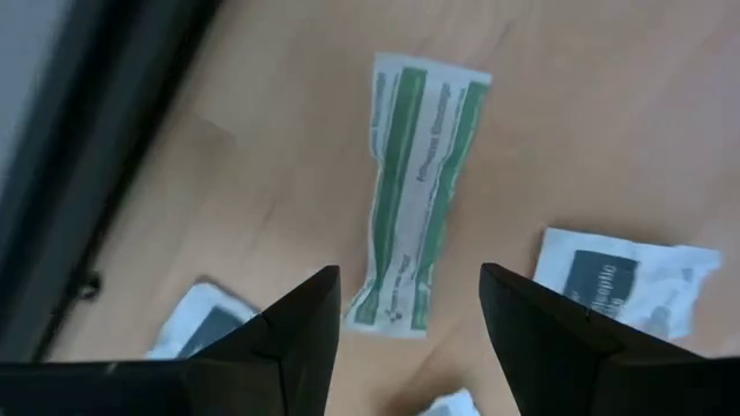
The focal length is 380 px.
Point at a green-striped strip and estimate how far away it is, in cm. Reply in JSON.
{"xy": [419, 190], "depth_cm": 11.1}
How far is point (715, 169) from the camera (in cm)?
11.5
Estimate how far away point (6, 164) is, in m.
0.102
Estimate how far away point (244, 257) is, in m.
0.116
